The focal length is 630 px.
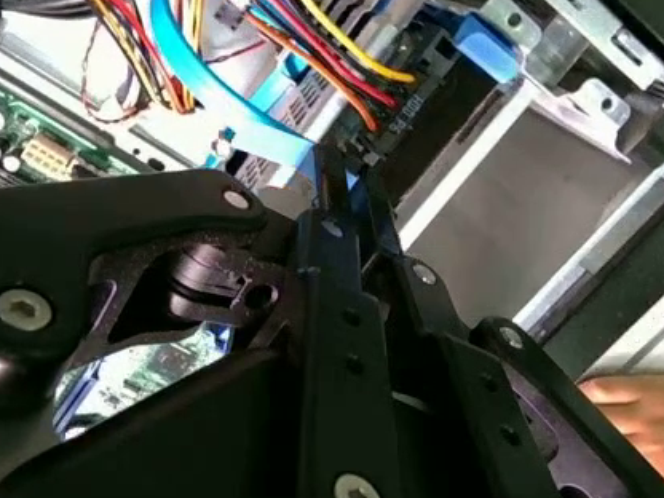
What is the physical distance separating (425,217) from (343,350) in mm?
99

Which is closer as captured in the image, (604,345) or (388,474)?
(388,474)

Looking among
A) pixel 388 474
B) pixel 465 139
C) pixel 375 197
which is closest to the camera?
pixel 388 474

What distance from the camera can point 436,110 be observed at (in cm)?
16.7

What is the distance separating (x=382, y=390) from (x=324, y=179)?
0.223ft

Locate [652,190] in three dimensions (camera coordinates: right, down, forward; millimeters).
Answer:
(86, -16, 173)

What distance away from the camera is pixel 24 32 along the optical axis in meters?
0.274

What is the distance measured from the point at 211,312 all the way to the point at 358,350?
0.107ft

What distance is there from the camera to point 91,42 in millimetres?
278

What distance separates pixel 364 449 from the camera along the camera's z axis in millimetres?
73

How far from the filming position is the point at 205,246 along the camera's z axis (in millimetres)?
105

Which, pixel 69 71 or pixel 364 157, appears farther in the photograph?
pixel 69 71

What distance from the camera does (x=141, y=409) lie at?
0.240ft

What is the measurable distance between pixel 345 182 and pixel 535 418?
0.209 feet

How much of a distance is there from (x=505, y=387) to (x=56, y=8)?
22.0cm

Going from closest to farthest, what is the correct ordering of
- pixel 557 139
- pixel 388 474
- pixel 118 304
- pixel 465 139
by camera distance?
1. pixel 388 474
2. pixel 118 304
3. pixel 465 139
4. pixel 557 139

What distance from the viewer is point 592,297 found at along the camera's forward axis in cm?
17.8

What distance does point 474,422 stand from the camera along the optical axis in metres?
0.086

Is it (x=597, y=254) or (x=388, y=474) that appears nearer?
(x=388, y=474)

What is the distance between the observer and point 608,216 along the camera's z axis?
177 mm

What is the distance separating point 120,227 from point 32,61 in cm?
23.3

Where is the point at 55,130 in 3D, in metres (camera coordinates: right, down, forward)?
(-0.128, -0.055, 0.284)

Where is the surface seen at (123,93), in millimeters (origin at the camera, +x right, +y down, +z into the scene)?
(-94, -70, 277)
